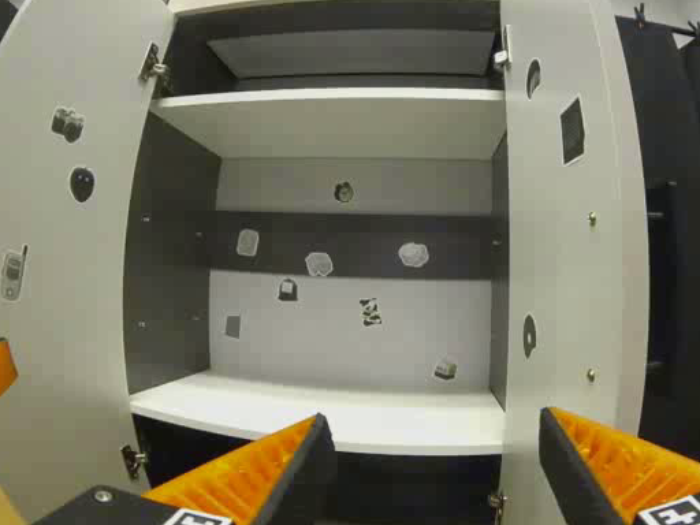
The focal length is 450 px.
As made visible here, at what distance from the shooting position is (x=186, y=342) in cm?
70.9

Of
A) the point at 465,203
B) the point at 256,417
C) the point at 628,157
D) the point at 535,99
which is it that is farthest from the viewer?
the point at 465,203

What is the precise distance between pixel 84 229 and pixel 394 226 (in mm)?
537

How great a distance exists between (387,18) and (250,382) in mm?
700

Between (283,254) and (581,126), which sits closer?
(581,126)

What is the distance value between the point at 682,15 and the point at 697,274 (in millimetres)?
1433

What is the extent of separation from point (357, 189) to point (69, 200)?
530 mm

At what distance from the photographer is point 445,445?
46.1 cm

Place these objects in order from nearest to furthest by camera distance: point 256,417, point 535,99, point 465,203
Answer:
point 535,99 → point 256,417 → point 465,203

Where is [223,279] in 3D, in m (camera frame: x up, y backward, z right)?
(-0.041, -0.809, -0.242)

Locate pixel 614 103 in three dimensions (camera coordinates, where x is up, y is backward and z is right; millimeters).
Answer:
(93, -182, 136)

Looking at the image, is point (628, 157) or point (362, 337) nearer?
point (628, 157)

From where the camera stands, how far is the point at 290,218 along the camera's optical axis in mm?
814

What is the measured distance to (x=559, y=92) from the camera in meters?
0.257

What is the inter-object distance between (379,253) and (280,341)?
0.266m

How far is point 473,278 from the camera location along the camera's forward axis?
2.543 ft

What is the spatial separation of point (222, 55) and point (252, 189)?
0.944ft

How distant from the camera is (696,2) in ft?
3.384

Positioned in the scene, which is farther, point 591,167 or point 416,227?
point 416,227

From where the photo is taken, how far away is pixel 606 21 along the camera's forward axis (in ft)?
0.608

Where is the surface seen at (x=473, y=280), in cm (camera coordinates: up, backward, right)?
(-4.1, -77.5, 22.5)

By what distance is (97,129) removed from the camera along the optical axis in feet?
1.371

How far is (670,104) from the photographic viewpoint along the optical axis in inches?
31.07
